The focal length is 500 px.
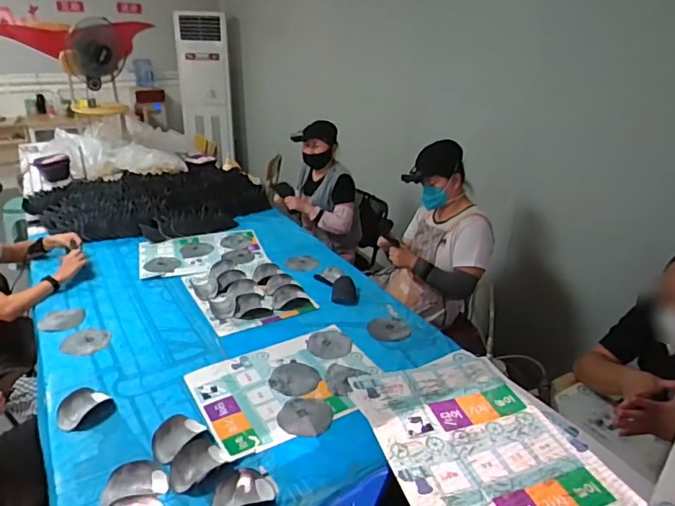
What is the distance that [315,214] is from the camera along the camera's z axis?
2.623 m

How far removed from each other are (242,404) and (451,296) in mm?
1102

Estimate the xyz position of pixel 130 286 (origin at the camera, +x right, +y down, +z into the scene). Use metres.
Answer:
(-0.835, 0.134, 2.029)

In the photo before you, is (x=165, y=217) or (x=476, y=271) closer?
(x=476, y=271)

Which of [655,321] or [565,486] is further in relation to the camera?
[655,321]

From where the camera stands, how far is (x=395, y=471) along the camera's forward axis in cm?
102.9

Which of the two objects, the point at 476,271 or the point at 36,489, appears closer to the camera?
the point at 36,489

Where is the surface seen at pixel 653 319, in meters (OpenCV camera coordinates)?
(0.936, 0.196, 1.484)

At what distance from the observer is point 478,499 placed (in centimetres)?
97.8

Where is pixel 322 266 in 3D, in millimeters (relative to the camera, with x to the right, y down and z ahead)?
(-65, 59, 2159)

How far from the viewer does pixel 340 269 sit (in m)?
2.092

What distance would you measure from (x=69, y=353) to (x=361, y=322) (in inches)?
38.72

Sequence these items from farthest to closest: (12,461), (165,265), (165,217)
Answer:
(165,217) > (165,265) > (12,461)

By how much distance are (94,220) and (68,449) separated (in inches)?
55.10

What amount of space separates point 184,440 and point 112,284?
984mm

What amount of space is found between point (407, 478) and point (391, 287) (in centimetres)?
145.0

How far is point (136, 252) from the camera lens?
2.312 meters

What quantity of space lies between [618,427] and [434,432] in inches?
25.08

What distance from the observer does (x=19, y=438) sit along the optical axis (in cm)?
150.8

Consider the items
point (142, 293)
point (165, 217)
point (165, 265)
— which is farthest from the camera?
point (165, 217)

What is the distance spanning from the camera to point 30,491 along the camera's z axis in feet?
4.313

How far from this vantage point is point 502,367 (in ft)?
4.448

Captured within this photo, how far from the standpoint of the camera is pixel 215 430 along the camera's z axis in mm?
1333
